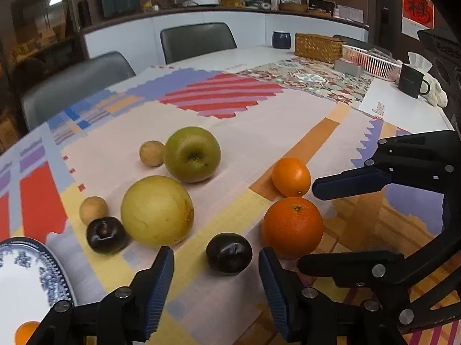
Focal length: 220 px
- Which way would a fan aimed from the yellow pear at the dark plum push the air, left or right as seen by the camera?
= right
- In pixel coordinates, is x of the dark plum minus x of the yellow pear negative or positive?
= positive
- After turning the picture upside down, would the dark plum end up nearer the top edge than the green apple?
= yes
